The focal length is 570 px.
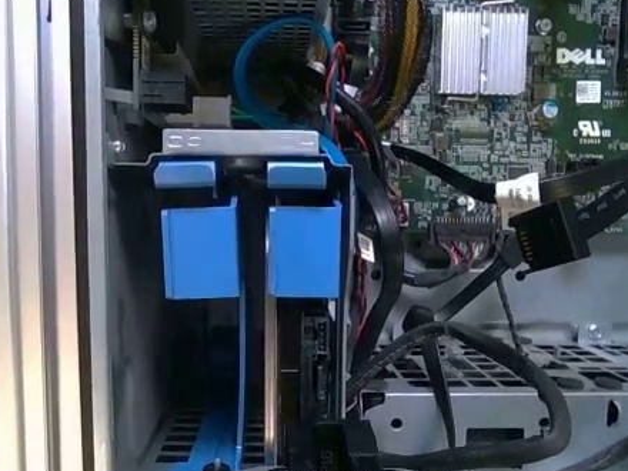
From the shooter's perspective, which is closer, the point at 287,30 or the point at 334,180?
the point at 334,180

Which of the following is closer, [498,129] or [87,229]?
[87,229]

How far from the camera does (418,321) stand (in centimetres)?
29.8

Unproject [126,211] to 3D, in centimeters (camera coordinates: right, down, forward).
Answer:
(-5.5, -0.7, 16.3)

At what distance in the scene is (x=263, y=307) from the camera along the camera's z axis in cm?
17.8

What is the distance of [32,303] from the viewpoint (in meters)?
0.307

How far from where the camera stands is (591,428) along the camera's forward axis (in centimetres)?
23.0

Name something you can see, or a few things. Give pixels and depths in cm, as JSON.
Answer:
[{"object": "dark connector", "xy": [336, 424], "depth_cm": 15.5}, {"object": "disk", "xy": [301, 357], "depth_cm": 16.8}]

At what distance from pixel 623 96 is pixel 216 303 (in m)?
0.239

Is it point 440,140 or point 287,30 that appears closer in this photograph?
point 287,30

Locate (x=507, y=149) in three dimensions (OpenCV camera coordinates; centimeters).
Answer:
(10.1, -4.5, 30.3)

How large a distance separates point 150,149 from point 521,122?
0.203 m

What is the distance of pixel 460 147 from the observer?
0.989 feet

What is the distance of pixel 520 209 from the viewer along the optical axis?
18.2 cm

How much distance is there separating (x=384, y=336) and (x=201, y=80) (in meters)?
0.163

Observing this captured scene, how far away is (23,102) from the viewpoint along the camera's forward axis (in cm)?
30.4

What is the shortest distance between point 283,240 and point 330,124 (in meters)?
0.067

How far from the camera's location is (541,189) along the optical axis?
18.0 cm
